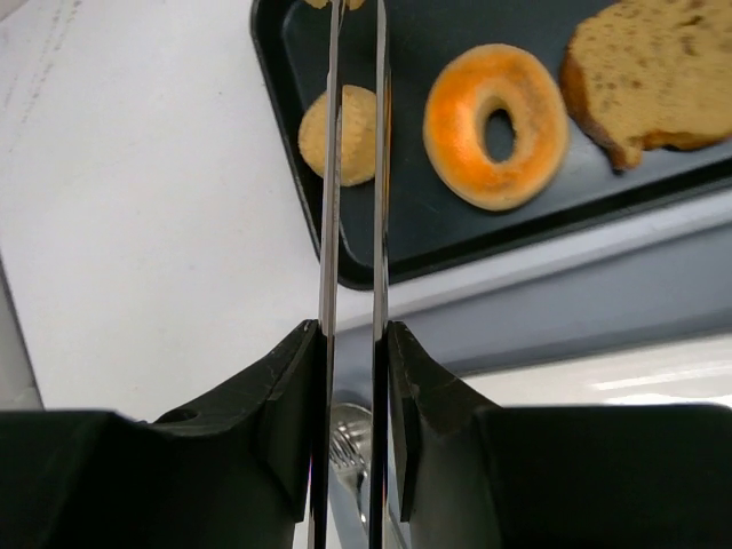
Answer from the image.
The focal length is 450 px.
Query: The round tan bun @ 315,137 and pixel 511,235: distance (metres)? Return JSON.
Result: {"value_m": 0.146}
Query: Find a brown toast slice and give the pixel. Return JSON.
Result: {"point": [658, 74]}
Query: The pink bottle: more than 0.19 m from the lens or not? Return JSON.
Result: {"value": null}
